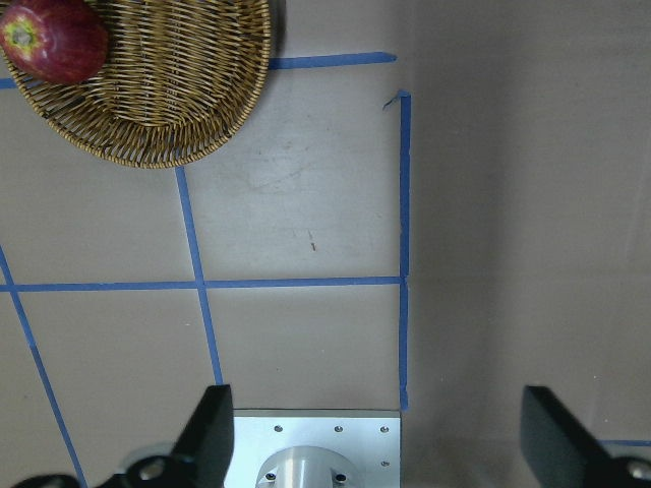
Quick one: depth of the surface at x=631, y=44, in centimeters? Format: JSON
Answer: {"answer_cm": 42.7}
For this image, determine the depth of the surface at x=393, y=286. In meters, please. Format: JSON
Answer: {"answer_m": 0.549}
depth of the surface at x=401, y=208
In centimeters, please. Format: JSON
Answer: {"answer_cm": 50.9}
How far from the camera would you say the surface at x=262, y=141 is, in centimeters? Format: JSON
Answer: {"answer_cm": 48.7}
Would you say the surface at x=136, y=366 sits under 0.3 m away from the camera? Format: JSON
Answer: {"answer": false}
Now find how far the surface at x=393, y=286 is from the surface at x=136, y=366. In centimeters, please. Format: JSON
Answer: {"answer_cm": 35.3}
